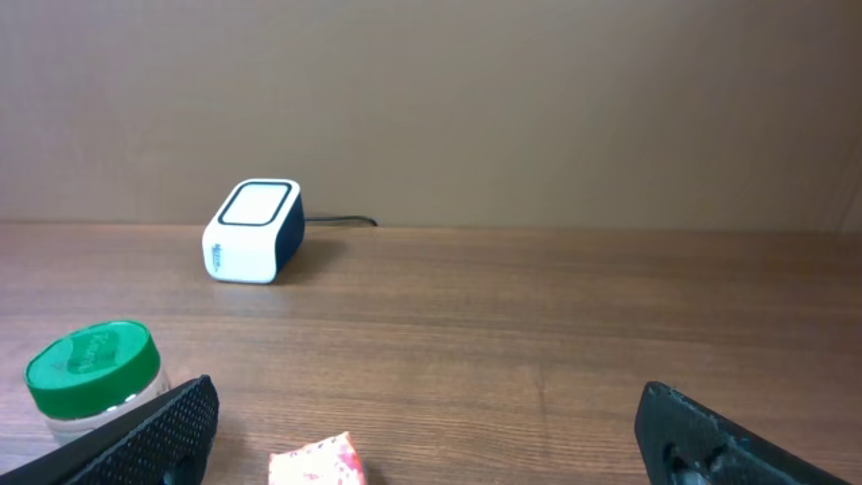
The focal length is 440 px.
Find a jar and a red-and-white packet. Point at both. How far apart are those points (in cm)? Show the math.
Jar: at (94, 376), depth ≈ 25.1 cm
Red-and-white packet: at (325, 464), depth ≈ 25.5 cm
Gap in the image plane ≈ 14.3 cm
Depth gap = 25.5 − 25.1 = 0.4 cm
Straight-line distance = √(gap in the image plane² + depth gap²) = √(14.3² + 0.4²) = 14.3 cm
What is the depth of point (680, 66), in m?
0.51
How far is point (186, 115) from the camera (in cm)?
59.2
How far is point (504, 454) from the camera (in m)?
0.29
